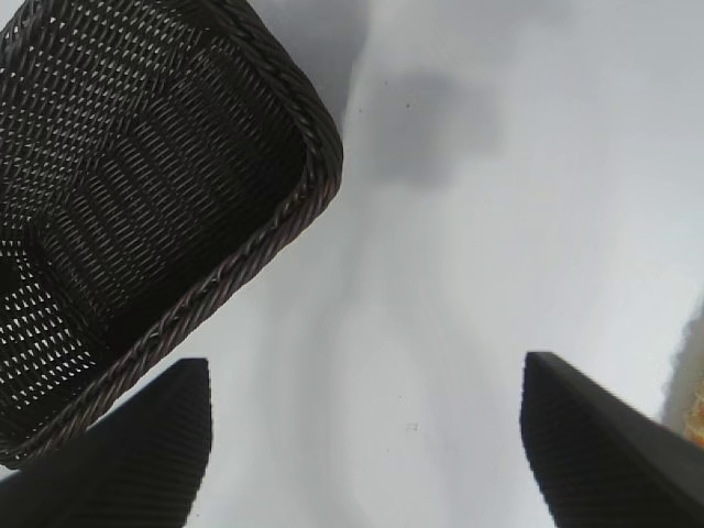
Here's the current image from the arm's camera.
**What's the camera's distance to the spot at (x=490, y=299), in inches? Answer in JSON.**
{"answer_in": 12.0}

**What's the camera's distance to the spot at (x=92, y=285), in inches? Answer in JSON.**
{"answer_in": 14.6}

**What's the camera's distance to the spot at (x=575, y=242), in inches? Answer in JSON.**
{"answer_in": 11.5}

